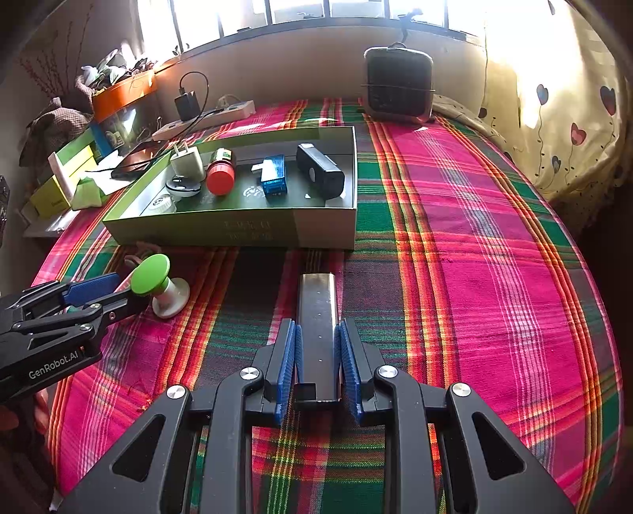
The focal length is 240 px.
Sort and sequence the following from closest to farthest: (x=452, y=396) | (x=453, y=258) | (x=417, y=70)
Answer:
(x=452, y=396) < (x=453, y=258) < (x=417, y=70)

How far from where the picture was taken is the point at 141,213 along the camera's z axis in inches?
8.95

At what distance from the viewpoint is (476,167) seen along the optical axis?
235mm

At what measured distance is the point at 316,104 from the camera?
43.8 centimetres

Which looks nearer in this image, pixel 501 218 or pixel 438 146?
pixel 501 218

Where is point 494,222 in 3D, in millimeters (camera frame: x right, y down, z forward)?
(160, -39, 171)

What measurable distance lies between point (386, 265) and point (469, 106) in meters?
0.564

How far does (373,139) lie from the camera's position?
0.939 feet

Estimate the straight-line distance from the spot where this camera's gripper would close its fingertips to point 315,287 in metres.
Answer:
0.025

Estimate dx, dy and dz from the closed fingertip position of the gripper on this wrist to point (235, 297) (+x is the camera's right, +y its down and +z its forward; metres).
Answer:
(-0.052, -0.016, 0.020)

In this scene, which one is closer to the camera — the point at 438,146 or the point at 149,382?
the point at 149,382

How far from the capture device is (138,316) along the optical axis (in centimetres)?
14.4

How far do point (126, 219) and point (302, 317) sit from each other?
0.585 ft

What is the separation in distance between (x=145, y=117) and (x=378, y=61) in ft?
2.138

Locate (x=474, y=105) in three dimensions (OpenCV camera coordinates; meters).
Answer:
(0.380, -0.379, 0.390)

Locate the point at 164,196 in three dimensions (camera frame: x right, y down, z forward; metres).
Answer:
(-0.152, -0.070, 0.206)

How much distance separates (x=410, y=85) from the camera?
0.278 meters

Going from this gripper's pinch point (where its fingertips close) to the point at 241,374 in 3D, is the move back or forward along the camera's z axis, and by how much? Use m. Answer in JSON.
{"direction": "back", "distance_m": 0.052}

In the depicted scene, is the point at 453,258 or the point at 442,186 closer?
the point at 453,258

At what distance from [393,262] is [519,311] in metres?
0.098

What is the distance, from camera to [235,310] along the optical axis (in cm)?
14.3

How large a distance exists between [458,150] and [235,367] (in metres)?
0.353

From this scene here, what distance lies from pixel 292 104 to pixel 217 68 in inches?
10.39

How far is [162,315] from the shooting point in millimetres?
140

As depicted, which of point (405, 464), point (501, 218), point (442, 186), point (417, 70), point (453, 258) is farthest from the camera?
point (417, 70)

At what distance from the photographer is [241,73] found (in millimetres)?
461

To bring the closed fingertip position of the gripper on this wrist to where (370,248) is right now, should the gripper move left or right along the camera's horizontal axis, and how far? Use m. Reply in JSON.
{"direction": "right", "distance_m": 0.037}
